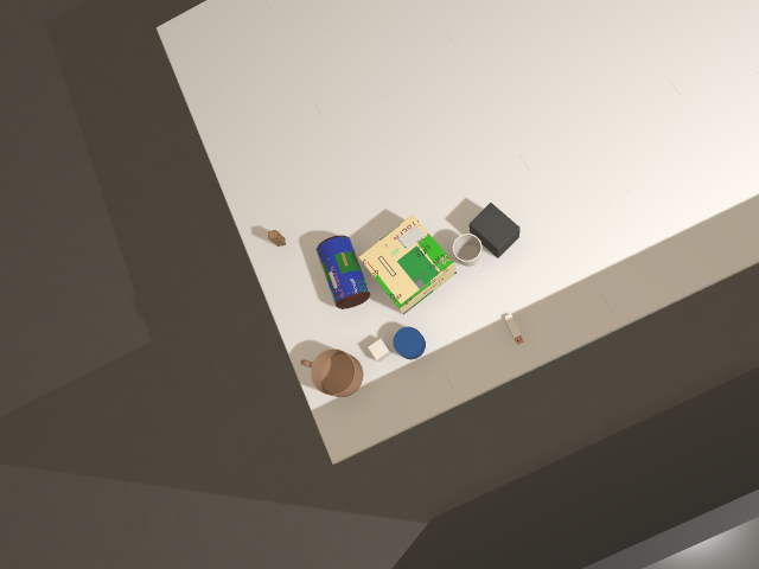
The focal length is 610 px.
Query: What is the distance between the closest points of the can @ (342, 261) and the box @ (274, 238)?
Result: Around 7.8 cm
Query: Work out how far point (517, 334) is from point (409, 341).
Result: Around 18.6 cm
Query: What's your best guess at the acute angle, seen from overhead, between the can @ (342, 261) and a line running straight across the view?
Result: Around 70°
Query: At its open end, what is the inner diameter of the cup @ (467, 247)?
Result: Around 4.7 cm
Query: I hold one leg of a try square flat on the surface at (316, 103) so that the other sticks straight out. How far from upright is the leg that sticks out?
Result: Around 0°
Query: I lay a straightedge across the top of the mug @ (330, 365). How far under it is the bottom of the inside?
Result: Around 6.2 cm
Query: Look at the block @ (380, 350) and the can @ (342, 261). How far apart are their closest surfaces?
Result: Around 7.8 cm
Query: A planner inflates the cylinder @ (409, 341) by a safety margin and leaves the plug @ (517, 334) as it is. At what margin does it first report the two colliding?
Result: Around 14.5 cm
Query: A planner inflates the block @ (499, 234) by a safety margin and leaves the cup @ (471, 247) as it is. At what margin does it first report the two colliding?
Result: Around 0.6 cm
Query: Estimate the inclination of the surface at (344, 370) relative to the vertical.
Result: Around 90°
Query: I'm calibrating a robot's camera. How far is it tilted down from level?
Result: Around 73°
